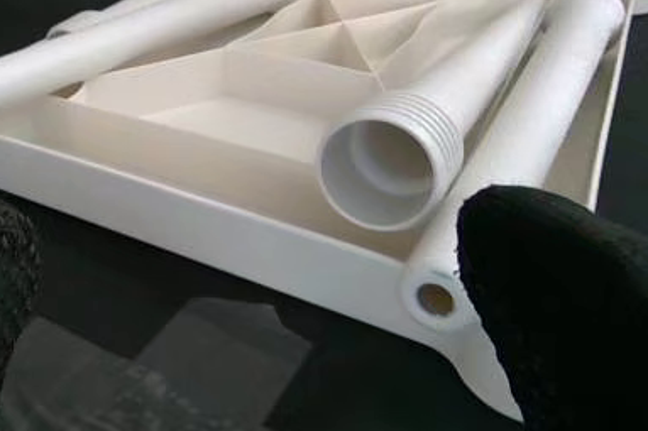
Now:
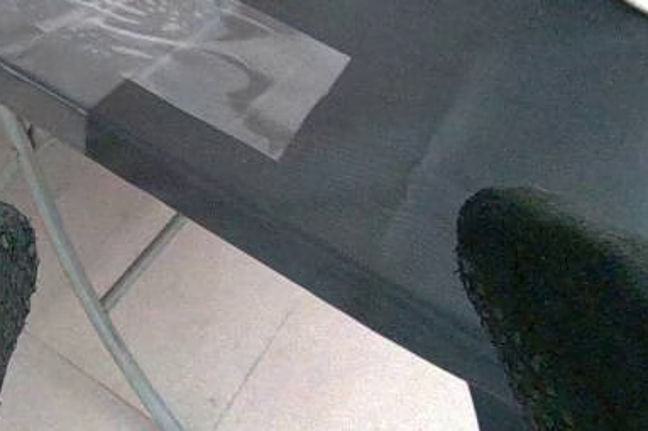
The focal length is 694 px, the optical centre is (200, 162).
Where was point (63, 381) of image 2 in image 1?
out of view
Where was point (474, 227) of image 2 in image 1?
on the gripper
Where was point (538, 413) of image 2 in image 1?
on the gripper
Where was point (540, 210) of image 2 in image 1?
on the gripper
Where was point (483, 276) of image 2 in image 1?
on the gripper
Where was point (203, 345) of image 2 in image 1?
out of view
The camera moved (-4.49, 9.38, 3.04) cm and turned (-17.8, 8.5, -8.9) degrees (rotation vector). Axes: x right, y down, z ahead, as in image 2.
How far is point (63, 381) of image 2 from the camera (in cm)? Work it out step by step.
Match in image 1: out of view, so can't triangulate
Depth by eye ≈ 83.4 cm
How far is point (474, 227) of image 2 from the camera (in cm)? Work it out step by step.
Match in image 1: it moves with the camera, so can't triangulate
Depth by eye ≈ 9.7 cm
